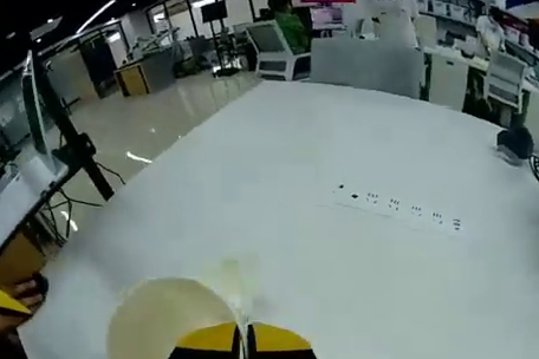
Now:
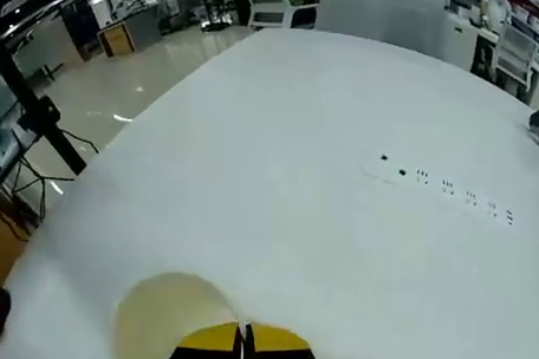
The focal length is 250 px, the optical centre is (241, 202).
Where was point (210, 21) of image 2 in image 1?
[221, 66]
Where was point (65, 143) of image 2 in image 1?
[98, 174]
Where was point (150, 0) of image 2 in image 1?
[165, 42]
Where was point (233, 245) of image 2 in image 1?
[229, 249]
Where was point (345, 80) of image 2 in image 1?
[327, 128]
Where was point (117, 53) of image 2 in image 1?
[133, 93]
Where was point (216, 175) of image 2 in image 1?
[220, 203]
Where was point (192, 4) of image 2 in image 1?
[204, 48]
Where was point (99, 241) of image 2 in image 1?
[129, 247]
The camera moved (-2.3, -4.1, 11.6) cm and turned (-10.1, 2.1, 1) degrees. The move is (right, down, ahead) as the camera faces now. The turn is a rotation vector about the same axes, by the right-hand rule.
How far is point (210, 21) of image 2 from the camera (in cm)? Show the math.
Match in image 1: (221, 66)
Lens distortion: too large to triangulate
Depth by eye ≈ 349.5 cm
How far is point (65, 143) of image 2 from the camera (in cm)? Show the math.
Match in image 1: (98, 174)
Lens distortion: too large to triangulate
Depth by eye ≈ 41.3 cm
